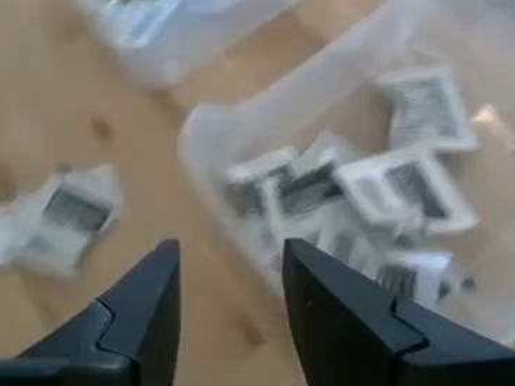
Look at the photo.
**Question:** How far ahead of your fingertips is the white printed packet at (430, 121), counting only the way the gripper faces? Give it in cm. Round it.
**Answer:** approximately 16cm

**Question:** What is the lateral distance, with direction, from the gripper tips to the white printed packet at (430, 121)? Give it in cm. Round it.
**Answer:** right: 12cm

